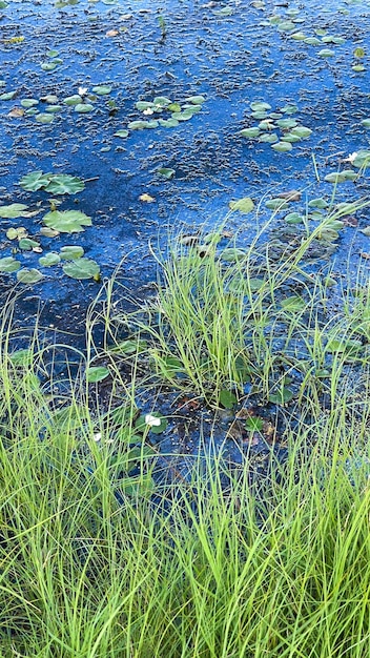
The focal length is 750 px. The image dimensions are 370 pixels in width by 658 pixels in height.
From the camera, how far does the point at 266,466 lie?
2.16 metres

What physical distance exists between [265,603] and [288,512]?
21cm

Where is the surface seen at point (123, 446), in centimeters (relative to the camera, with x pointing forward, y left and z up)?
(217, 18, -34)

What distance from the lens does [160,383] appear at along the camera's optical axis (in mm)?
2422

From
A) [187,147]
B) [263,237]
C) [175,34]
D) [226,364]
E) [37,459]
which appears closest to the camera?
[37,459]

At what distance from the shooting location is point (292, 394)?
2.34 meters

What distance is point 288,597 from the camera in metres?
1.63

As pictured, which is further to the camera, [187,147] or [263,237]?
[187,147]

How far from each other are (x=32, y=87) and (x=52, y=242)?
1.45 metres

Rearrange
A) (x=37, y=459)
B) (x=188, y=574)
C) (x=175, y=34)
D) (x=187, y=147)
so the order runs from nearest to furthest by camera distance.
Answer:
(x=188, y=574) → (x=37, y=459) → (x=187, y=147) → (x=175, y=34)

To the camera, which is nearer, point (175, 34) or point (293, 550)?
point (293, 550)

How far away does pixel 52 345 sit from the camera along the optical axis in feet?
7.90

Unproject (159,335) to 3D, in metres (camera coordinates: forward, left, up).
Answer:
(2.57, 0.09, -0.02)

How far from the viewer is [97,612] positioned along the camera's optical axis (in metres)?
1.52

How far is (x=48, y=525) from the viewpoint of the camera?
1828mm

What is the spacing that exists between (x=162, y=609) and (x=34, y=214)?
205 centimetres

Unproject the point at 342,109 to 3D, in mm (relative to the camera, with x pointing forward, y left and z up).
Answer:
(3711, -772, 1077)

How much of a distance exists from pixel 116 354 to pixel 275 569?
42.3 inches

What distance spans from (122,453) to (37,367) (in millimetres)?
453

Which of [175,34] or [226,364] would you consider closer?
[226,364]

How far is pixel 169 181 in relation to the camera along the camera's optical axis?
132 inches

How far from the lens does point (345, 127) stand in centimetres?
358

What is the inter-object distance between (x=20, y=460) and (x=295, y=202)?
171 cm
